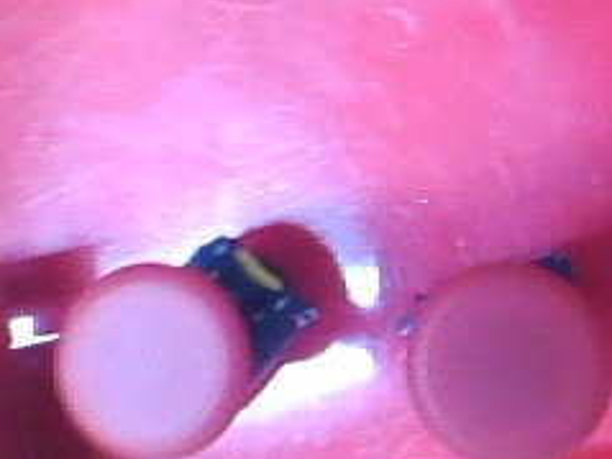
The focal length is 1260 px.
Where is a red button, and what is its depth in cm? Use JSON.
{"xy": [510, 352], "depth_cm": 23.2}
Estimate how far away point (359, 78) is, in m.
0.318
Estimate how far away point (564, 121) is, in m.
0.311
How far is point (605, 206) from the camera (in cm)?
30.8
